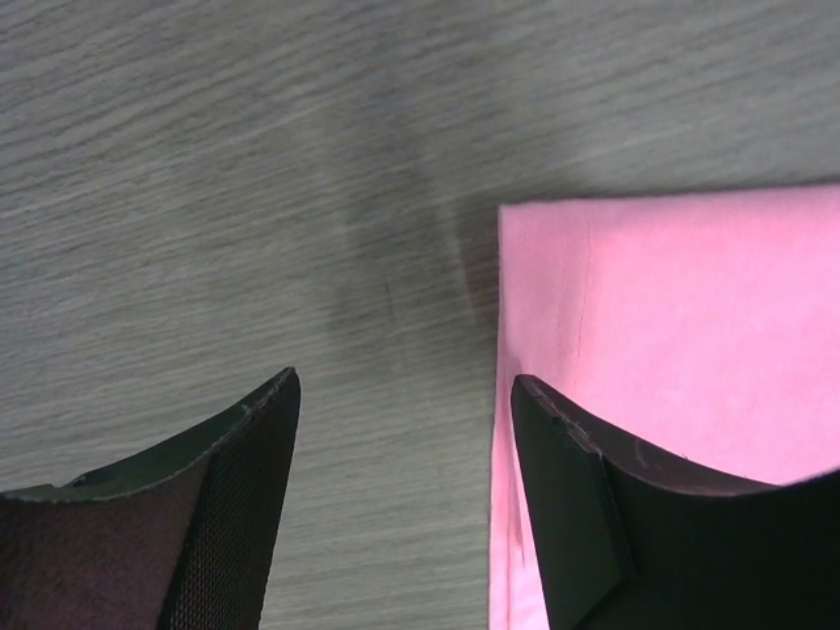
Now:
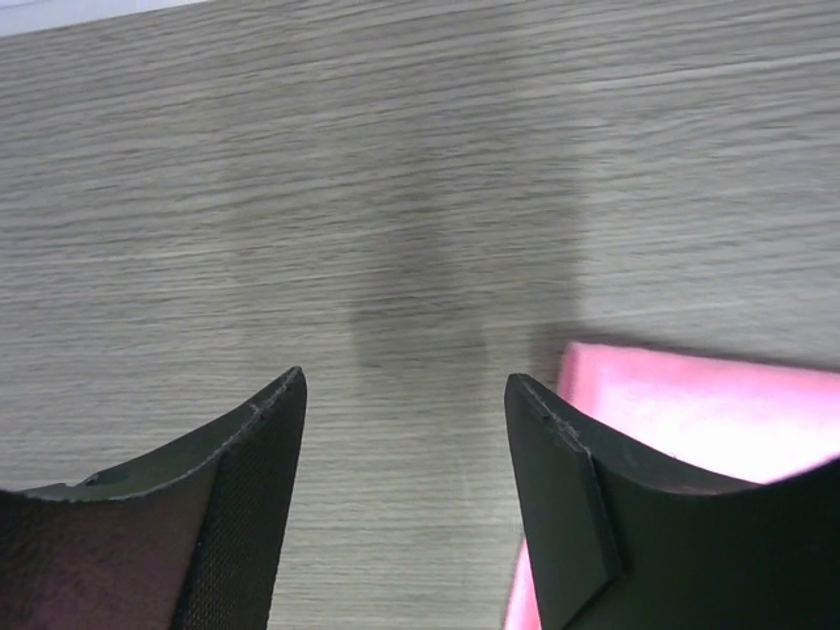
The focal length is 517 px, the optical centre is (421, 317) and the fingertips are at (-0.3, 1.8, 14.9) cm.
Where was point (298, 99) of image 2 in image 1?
out of view
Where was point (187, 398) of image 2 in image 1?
[123, 348]
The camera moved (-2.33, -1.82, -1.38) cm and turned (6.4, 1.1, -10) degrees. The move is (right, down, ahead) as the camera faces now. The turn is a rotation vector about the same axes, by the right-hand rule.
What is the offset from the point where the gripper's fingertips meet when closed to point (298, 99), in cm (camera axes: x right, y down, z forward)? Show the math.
Same point in image 1: out of view, so can't triangulate
Estimated depth ≈ 16.8 cm
Right of the camera = (x − centre x) × depth / focal length = (298 − 421) × 16.8 / 517 = -4.0 cm
Down from the camera = (y − centre y) × depth / focal length = (99 − 317) × 16.8 / 517 = -7.1 cm
From the fingertips = (right, down, depth) − fingertips = (-4.0, -7.1, 16.8) − (-0.3, 1.8, 14.9) = (-3.7, -8.9, 1.9) cm
Would closing now pinch that exact spot? no
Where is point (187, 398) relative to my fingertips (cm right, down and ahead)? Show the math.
Same point in image 1: (123, 348)
Lens distortion: small
With the camera's turn undone = (123, 348) rotated by (-6.4, -1.1, 10) degrees = (101, 353)
Shift in x = 101 − 187 = -86 px
Pixels from centre = 101 − 421 = -320 px
Depth = (focal length × move right − pixels from centre × move ahead) / shift = (517 × (-2.33) − (-320) × (-1.38)) / (-86) = (-1204.61 − 441.6) / (-86) = -1646.21 / (-86) = 19.1 cm
Right of the camera = (x − centre x) × depth / focal length = (187 − 421) × 19.1 / 517 = -8.6 cm
Down from the camera = (y − centre y) × depth / focal length = (398 − 317) × 19.1 / 517 = 3.0 cm
From the fingertips = (right, down, depth) − fingertips = (-8.6, 3.0, 19.1) − (-0.3, 1.8, 14.9) = (-8.3, 1.2, 4.2) cm
Would closing now pinch that exact spot? no
